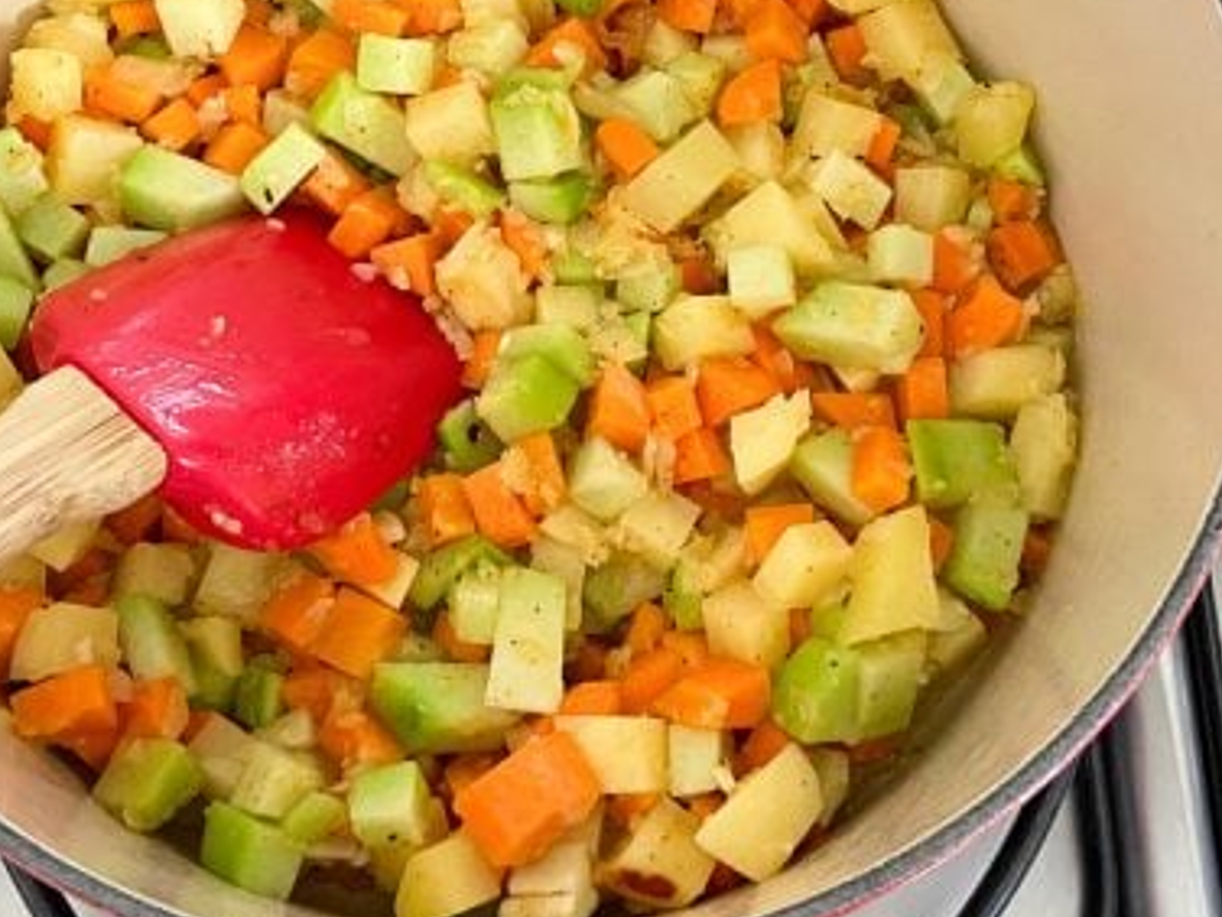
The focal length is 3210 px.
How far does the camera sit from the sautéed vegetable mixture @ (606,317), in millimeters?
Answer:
591 mm
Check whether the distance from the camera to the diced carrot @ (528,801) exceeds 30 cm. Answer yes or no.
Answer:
Yes
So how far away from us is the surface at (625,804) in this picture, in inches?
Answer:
21.9 in
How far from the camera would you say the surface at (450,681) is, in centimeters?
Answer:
56.2 cm
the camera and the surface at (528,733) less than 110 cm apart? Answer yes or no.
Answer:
Yes
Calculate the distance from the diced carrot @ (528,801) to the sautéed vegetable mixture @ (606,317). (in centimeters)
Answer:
9.4 cm
